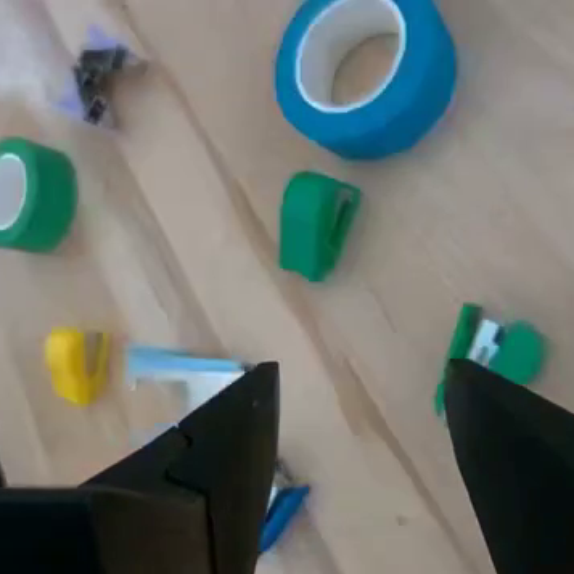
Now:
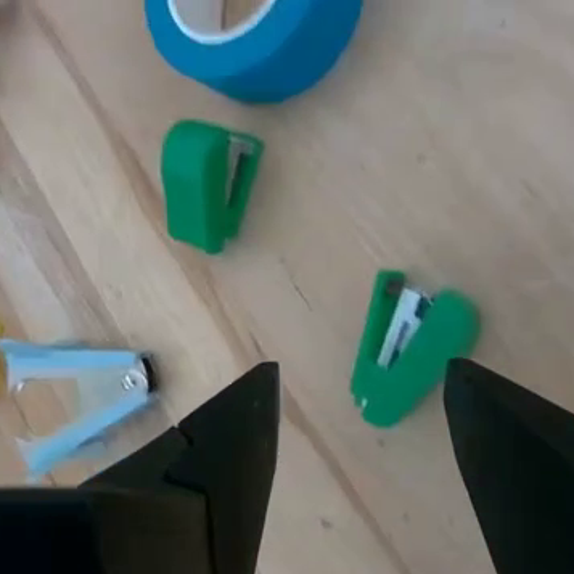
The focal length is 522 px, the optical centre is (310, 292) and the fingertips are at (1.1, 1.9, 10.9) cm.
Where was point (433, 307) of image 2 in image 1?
[509, 336]
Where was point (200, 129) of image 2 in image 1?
[317, 179]
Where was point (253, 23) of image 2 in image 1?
[369, 99]
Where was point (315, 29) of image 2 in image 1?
[419, 106]
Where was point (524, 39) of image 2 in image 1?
out of view
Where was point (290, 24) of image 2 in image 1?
[403, 101]
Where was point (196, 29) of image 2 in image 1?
[319, 102]
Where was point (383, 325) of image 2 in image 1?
[464, 349]
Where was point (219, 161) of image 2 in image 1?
[329, 206]
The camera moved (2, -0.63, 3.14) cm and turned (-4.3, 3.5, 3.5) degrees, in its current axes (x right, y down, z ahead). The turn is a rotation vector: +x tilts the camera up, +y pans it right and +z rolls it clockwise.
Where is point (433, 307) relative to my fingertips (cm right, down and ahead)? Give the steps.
Match in image 1: (509, 336)
Lens distortion: small
Without the rotation = (509, 336) rotated by (4.3, -3.5, -3.5) degrees = (474, 285)
Disparity in x = 474 - 433 = 41 px
Pixels from centre = 474 - 310 = 164 px
Depth = (focal length · move right - pixels from centre · move ahead) / disparity = (522 · 2 - 164 · 3.14) / 41 = (1044 - 514.96) / 41 = 529.04 / 41 = 12.9 cm
Right of the camera = (x - centre x) · depth / focal length = (433 - 310) · 12.9 / 522 = 3.0 cm
Down from the camera = (y - centre y) · depth / focal length = (307 - 292) · 12.9 / 522 = 0.4 cm
From the fingertips = (right, down, depth) - fingertips = (3.0, 0.4, 12.9) - (1.1, 1.9, 10.9) = (1.9, -1.5, 2.0) cm
Between the fingers? no
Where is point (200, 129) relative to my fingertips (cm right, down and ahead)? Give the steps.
Match in image 1: (317, 179)
Lens distortion: small
Without the rotation = (317, 179) rotated by (4.3, -3.5, -3.5) degrees = (277, 138)
Disparity in x = 277 - 200 = 77 px
Pixels from centre = 277 - 310 = -33 px
Depth = (focal length · move right - pixels from centre · move ahead) / disparity = (522 · 2 - (-33) · 3.14) / 77 = (1044 - (-103.62)) / 77 = 1147.62 / 77 = 14.9 cm
Right of the camera = (x - centre x) · depth / focal length = (200 - 310) · 14.9 / 522 = -3.1 cm
Down from the camera = (y - centre y) · depth / focal length = (129 - 292) · 14.9 / 522 = -4.7 cm
From the fingertips = (right, down, depth) - fingertips = (-3.1, -4.7, 14.9) - (1.1, 1.9, 10.9) = (-4.2, -6.6, 4.0) cm
Between the fingers? no
